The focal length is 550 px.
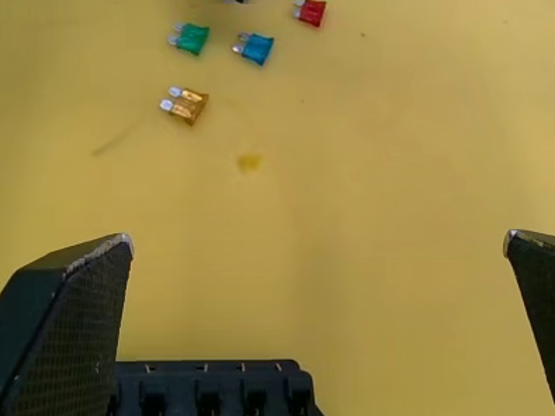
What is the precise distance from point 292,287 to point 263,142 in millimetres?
75

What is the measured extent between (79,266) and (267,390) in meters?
0.121

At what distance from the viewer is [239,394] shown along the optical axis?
0.599ft

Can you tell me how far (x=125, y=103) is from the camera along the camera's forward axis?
0.257 m

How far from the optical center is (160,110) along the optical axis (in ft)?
0.857

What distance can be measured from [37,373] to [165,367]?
13.8cm

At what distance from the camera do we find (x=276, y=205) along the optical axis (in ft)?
0.829

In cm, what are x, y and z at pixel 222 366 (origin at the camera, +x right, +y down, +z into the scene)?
(-2.0, 5.7, 19.7)

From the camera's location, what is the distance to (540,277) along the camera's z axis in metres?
0.092

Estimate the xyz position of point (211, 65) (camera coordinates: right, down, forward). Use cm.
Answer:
(-3.4, -7.3, 28.2)

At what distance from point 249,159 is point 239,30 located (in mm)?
83

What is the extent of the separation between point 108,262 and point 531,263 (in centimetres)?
7.2

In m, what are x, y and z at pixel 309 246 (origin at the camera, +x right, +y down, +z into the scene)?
(0.014, 0.017, 0.246)

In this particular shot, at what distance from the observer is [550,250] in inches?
3.47

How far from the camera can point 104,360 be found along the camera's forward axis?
0.291 ft

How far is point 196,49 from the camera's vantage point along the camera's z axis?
11.02 inches

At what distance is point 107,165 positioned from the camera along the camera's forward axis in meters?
0.240
